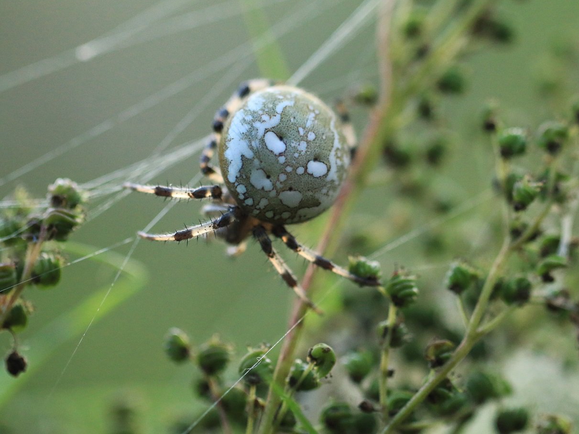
[request] Based on this photo, what's the distance between the green seed pod at (486, 386) and the spider at (269, 174) (millimeters)? Answer in a sentence.
[reply] The distance of the green seed pod at (486, 386) from the spider at (269, 174) is about 29 millimeters.
[request] Guess how far the green seed pod at (486, 386) is from the lens. In millimeters, please. Answer in a sentence.
[reply] The camera's distance to the green seed pod at (486, 386) comes out to 86 millimeters.
[request] Are the camera and the spider at (269, 174) less than 200 millimeters apart?
[reply] Yep
[request] Report the depth value at the point at (553, 301). In millimeters, please. Answer in a sentence.
[reply] In this image, the depth of the point at (553, 301) is roughly 86 millimeters.
[request] camera-to-point at (348, 328) minus camera-to-point at (55, 216) (millimeters)? Answer in a sentence.
[reply] The depth gap between the point at (55, 216) and the farther point at (348, 328) is 30 millimeters.
